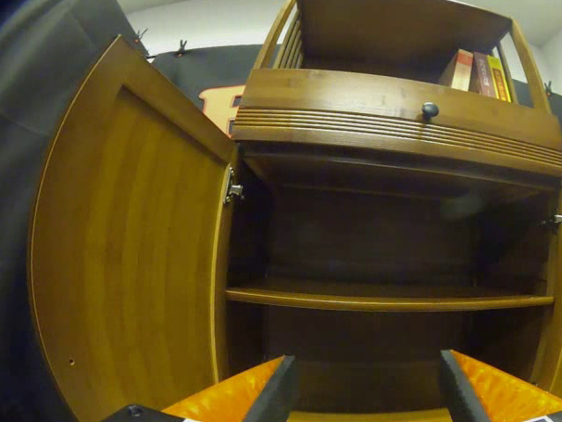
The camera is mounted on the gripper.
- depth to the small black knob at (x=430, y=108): 38.0 centimetres
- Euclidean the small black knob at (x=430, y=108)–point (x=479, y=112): 10.2 centimetres
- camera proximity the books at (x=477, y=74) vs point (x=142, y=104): point (x=142, y=104)
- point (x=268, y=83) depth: 45.5 centimetres
